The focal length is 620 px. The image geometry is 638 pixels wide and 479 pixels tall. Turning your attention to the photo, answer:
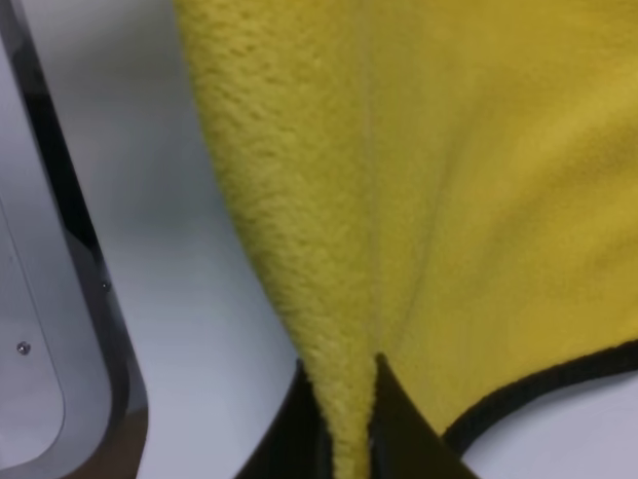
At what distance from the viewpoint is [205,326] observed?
0.872ft

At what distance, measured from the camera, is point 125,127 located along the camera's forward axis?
266 mm

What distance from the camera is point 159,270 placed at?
10.51 inches

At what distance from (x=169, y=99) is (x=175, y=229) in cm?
5.6

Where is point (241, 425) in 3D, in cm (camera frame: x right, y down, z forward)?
(-3.3, 8.0, 26.6)

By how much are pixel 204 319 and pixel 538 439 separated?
0.488ft

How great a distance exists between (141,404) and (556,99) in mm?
212

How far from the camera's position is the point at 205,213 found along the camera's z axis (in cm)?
26.5

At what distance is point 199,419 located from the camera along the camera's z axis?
267 mm

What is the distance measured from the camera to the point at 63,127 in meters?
0.266

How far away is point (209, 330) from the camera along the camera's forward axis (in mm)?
266

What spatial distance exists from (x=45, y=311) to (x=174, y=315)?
2.00 inches

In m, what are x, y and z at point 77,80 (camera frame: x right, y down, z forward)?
(-0.103, -0.068, 0.267)

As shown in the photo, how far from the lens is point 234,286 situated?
265 millimetres

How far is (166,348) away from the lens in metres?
0.267

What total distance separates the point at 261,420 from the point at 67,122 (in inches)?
5.98

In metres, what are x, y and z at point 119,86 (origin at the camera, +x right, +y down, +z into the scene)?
(-0.085, -0.065, 0.266)

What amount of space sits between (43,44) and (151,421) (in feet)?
0.550
